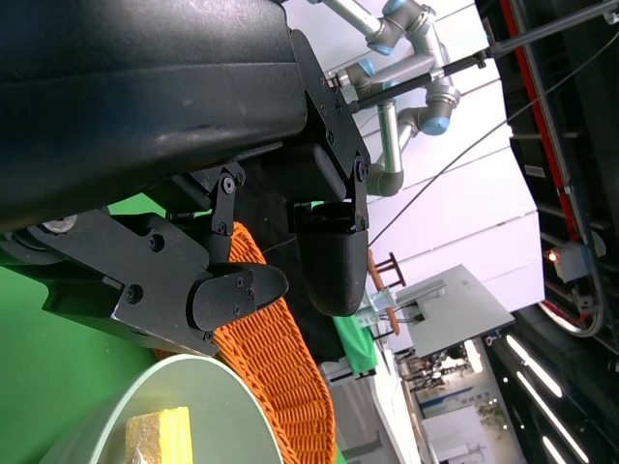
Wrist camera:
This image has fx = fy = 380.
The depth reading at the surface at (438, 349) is 134.0 centimetres.
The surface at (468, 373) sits 470.7 centimetres from the camera.
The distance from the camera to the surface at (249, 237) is 51.9 centimetres.
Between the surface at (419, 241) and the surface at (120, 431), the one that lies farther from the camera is the surface at (419, 241).
